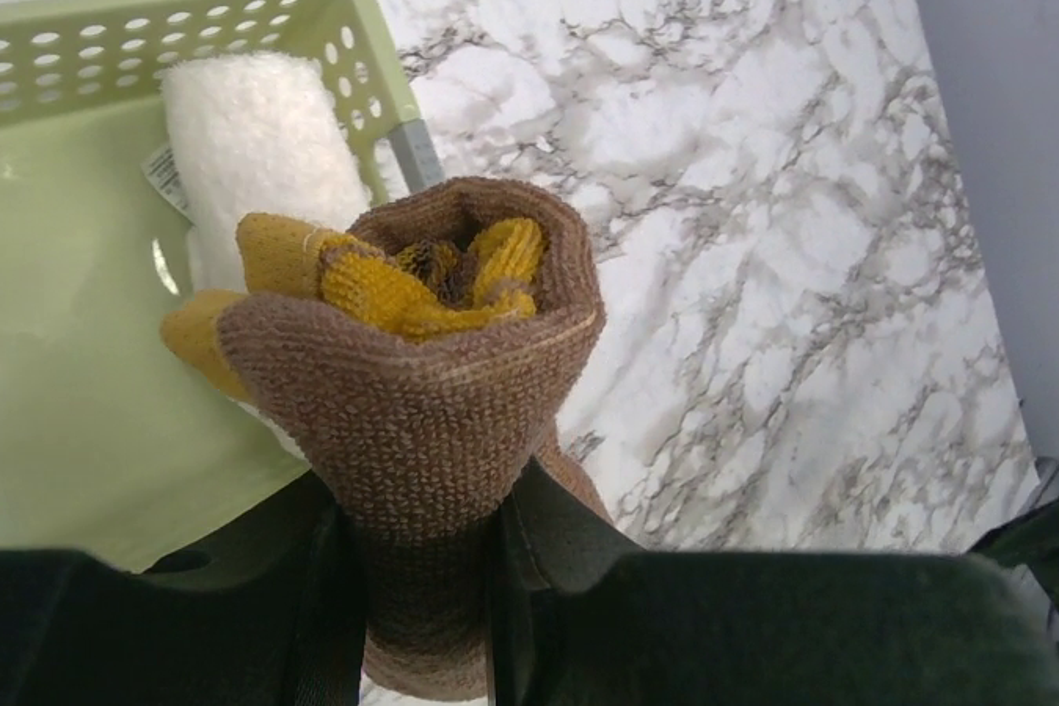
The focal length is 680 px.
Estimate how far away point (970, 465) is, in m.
0.69
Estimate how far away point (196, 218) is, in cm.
26.1
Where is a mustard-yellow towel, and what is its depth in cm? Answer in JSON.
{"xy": [421, 371], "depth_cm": 8.0}
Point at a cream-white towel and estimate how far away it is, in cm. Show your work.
Location: (254, 137)
Endpoints: (182, 182), (350, 151)
Span in the image = √((350 - 182)² + (182 - 151)²) = 171 px
True span ≈ 6.5 cm
Distance = focal length · true span / span in the image = 680 · 6.5 / 171 = 25.8 cm
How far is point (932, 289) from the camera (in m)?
0.66
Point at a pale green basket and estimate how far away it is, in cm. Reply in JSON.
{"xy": [107, 27], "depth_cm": 22.9}
